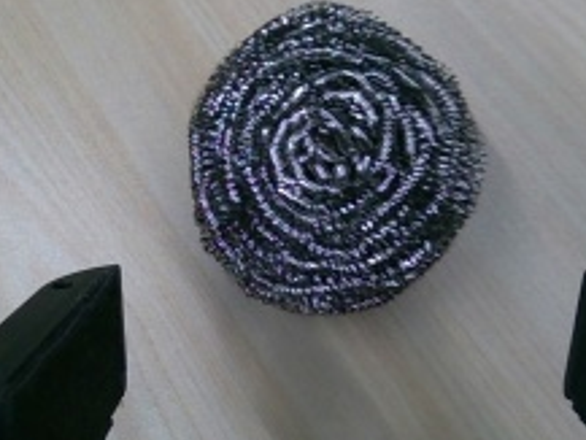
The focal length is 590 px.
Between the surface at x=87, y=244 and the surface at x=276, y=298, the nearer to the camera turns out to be the surface at x=276, y=298.
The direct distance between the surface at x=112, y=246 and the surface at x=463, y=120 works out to 8.9 cm.
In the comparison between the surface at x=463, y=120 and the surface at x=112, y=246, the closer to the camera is the surface at x=463, y=120.
